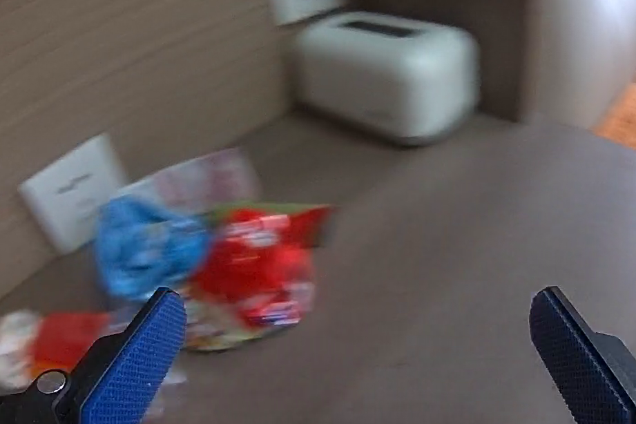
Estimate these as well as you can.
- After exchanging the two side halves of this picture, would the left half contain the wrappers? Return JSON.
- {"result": "no"}
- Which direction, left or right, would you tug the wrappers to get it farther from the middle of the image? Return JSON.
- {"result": "left"}
